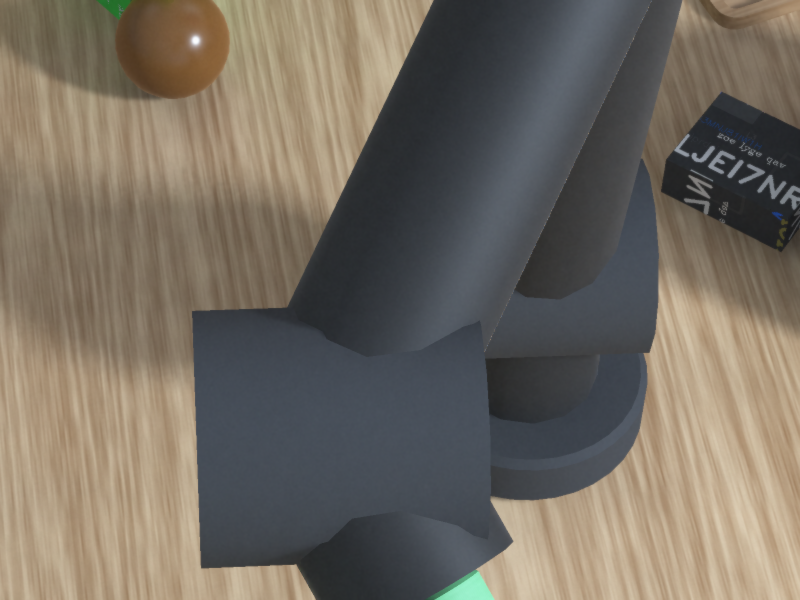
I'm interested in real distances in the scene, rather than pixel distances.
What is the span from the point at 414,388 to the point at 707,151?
602mm

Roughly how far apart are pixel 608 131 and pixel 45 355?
1.397ft

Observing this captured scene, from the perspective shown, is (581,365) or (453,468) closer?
(453,468)

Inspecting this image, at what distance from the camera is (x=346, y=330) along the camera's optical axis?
106.5cm

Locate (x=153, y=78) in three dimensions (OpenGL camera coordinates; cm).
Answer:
(-14.2, 12.7, -163.4)

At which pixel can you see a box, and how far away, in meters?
[740, 171], 1.613 meters

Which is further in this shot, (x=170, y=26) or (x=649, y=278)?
(x=170, y=26)

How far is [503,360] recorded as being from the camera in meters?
1.452

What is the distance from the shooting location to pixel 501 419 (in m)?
1.489

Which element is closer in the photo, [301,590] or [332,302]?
[332,302]

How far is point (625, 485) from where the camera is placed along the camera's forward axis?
1.509 m

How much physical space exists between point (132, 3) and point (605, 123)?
478mm

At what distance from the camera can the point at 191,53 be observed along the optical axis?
162.7 cm

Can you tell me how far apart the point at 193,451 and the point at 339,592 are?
1.474 feet

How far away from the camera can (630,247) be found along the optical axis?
1.398 m

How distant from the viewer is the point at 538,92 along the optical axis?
1066mm

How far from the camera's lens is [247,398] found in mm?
1051

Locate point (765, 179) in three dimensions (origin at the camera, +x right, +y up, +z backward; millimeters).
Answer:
(207, 68, -1609)
